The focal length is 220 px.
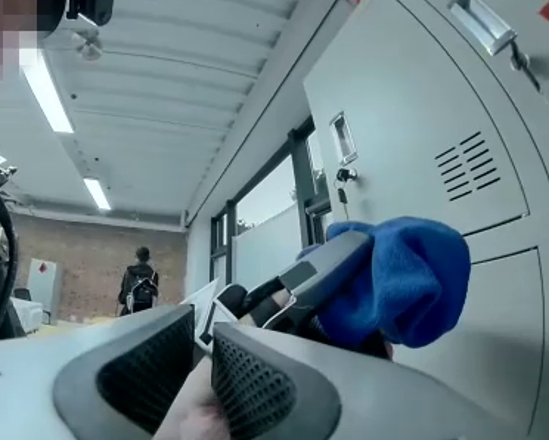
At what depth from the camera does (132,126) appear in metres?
1.827

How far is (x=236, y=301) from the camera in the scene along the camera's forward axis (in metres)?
0.171

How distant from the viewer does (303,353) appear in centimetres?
7.9

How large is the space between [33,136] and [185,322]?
3053 millimetres

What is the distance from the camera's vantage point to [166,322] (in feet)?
0.267

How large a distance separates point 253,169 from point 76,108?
6.557 feet

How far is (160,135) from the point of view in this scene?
204.4cm

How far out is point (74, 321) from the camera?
269.6cm

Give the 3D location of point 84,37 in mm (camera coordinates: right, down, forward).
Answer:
(-914, -969, 654)

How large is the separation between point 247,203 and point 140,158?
1.525m

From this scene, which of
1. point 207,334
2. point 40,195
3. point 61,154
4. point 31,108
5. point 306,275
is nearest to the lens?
point 207,334

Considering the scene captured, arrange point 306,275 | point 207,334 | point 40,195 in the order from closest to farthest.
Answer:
point 207,334, point 306,275, point 40,195

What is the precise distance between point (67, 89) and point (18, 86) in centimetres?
48.9

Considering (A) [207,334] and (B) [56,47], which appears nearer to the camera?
(A) [207,334]

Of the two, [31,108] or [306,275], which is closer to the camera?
[306,275]

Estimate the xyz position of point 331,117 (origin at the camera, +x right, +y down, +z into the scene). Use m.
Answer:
(0.125, -0.208, 0.448)

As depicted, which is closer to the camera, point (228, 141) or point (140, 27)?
point (140, 27)

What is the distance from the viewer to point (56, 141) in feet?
5.039

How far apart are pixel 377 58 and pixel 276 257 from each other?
6.338 feet

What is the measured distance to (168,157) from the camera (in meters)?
2.465

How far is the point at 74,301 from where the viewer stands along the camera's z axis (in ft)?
9.066

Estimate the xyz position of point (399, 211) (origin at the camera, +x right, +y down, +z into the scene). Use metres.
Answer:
(0.178, -0.009, 0.317)

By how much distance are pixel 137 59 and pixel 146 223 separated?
303.3cm
